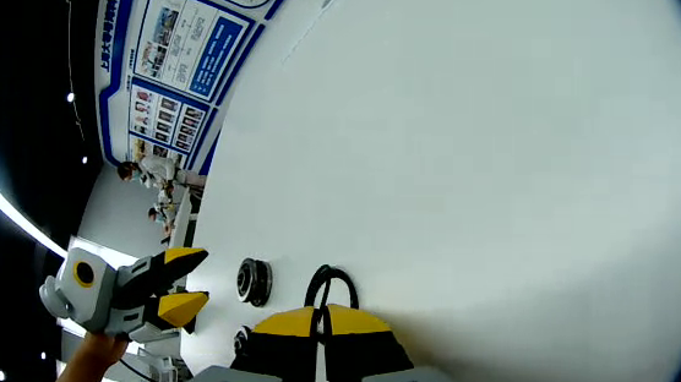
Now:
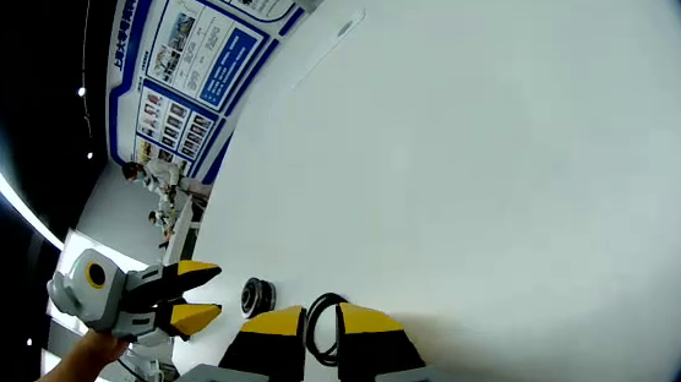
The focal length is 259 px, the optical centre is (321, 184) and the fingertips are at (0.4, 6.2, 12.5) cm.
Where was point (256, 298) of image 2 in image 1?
[251, 279]
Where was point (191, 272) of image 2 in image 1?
[177, 259]
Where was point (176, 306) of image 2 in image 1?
[163, 297]
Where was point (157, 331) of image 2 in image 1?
[146, 325]
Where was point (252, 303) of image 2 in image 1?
[248, 285]
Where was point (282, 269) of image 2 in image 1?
[277, 248]
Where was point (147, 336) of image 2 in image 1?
[138, 331]
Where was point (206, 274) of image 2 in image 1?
[193, 260]
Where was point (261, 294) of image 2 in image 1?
[256, 275]
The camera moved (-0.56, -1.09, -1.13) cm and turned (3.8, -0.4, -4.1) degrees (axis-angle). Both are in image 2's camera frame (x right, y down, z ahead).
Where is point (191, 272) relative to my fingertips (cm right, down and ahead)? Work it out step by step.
Same point in image 1: (177, 259)
Lens distortion: too large to triangulate
Depth ≈ 22.6 cm
Right of the camera ≈ -13.0 cm
Down from the camera ≈ 8.9 cm
From the fingertips = (right, down, depth) - fingertips = (-13.0, 8.9, 22.6) - (0.4, 6.2, 12.5) = (-13.4, 2.7, 10.1) cm
Is that point where the fingertips would close? no
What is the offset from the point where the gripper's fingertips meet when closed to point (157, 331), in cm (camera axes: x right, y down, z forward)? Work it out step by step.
Same point in image 1: (146, 325)
Lens distortion: too large to triangulate
Depth ≈ 17.0 cm
Right of the camera ≈ -14.7 cm
Down from the camera ≈ 13.2 cm
From the fingertips = (right, down, depth) - fingertips = (-14.7, 13.2, 17.0) - (0.4, 6.2, 12.5) = (-15.1, 7.0, 4.5) cm
Is that point where the fingertips would close? no
